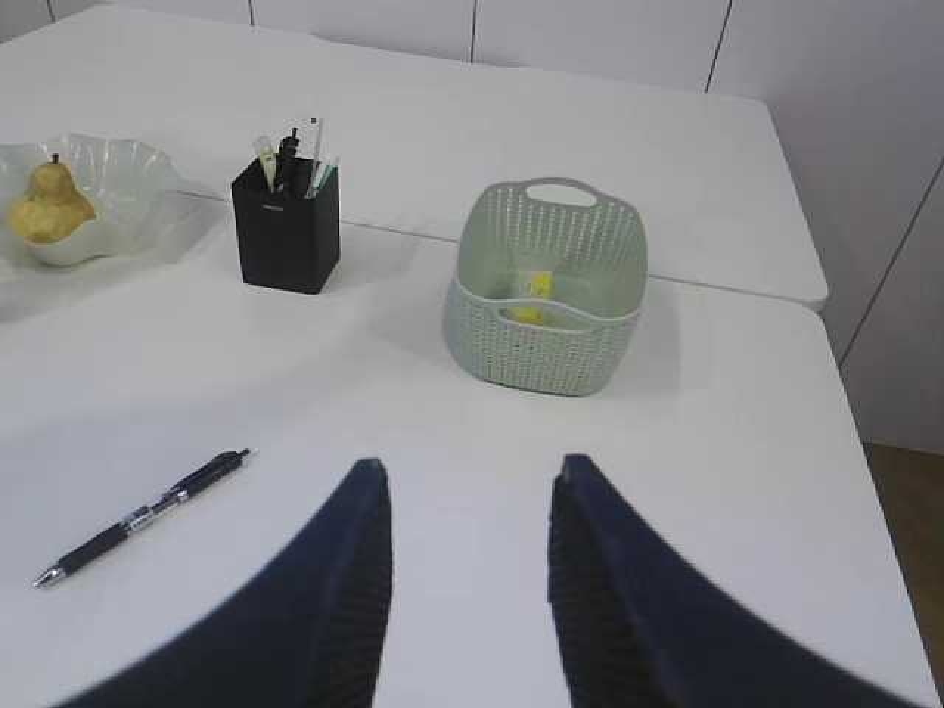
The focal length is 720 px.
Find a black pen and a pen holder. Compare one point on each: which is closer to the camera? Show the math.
Black pen: pixel (224, 463), depth ≈ 50.5 cm
Pen holder: pixel (289, 242), depth ≈ 65.2 cm
Compare the depths: 50.5 < 65.2
Closer to the camera: black pen
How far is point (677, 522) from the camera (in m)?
0.507
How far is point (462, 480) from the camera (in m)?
0.520
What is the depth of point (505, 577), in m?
0.461
